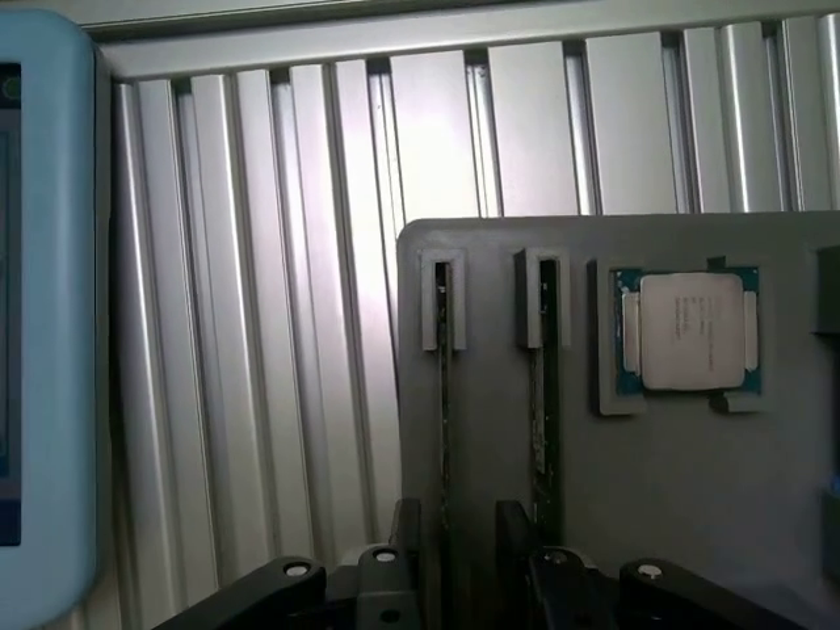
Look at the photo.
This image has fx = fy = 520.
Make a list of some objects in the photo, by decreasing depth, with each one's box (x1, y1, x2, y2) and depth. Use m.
gray plastic tray: [399, 213, 840, 627]; 0.198 m
light blue tablet device: [0, 10, 110, 630]; 0.177 m

